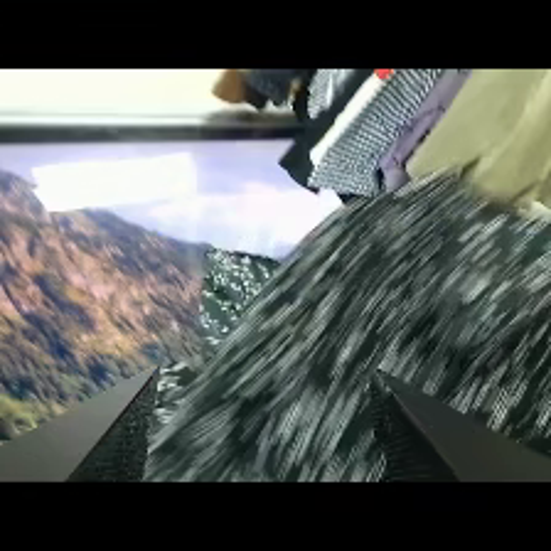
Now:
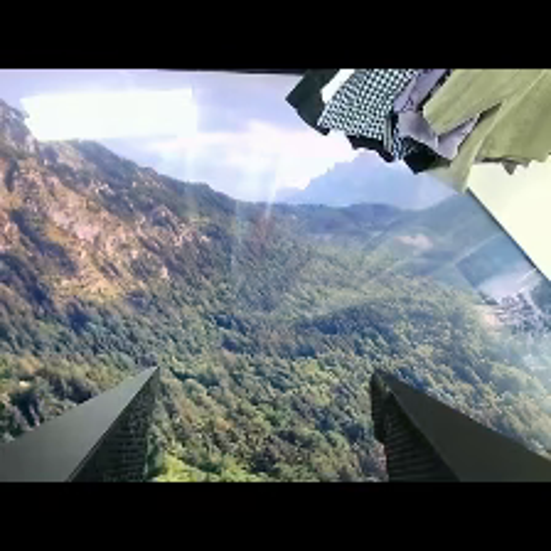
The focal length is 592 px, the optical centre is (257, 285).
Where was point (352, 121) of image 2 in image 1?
[341, 180]
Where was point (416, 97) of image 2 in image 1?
[400, 155]
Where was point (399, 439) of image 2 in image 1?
on the gripper
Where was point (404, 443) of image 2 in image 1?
on the gripper
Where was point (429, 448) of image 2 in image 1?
on the gripper
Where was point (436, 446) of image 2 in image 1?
on the gripper
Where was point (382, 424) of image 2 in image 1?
on the gripper
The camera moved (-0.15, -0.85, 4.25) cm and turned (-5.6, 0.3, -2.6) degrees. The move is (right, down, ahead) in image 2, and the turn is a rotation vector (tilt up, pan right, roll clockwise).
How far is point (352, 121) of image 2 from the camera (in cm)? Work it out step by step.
In image 1: (341, 180)
Lens distortion: small
Corrected for the turn = (341, 180) rotated by (5.6, -0.3, 2.6) degrees = (346, 123)
Parallax in x = 346 - 352 = -6 px, too small to triangulate
Depth ~ 76.5 cm
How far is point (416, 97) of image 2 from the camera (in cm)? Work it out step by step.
In image 1: (400, 155)
Lens distortion: small
Corrected for the turn = (400, 155) rotated by (5.6, -0.3, 2.6) degrees = (408, 100)
Parallax in x = 408 - 416 = -8 px, too small to triangulate
Depth ~ 75.0 cm
